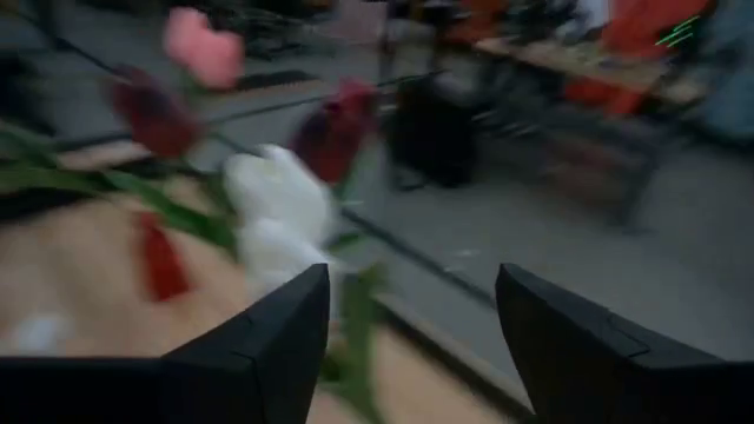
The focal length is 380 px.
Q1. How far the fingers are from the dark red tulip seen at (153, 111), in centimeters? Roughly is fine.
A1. 16cm

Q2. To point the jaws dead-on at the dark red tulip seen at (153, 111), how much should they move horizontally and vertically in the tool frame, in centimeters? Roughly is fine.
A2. left: 12cm / up: 4cm

